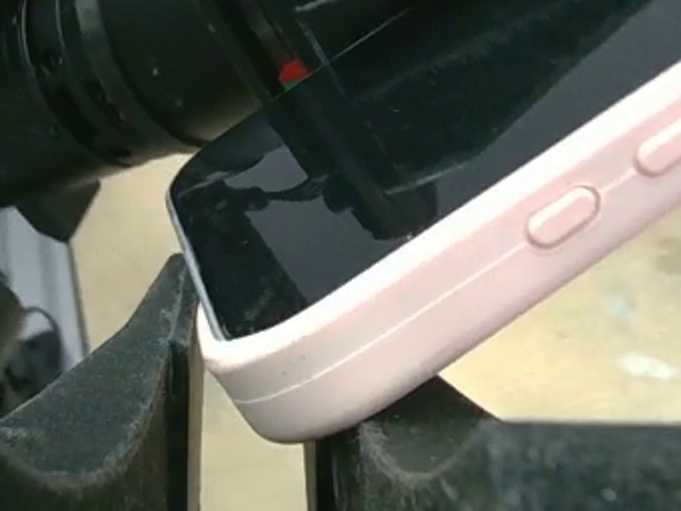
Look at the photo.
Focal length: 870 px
Question: Depth comparison between the point at [530, 24] and the point at [108, 60]: which is farther?
Answer: The point at [108, 60].

Question: Along the viewing direction, how far away is the point at [538, 278]?
Answer: 8.6 cm.

Question: Compared with the point at [382, 22], is the point at [122, 82] closer to the camera? (yes/no)
Answer: No.

Question: Let me know the depth of the point at [370, 270].
Answer: 8.7 cm.

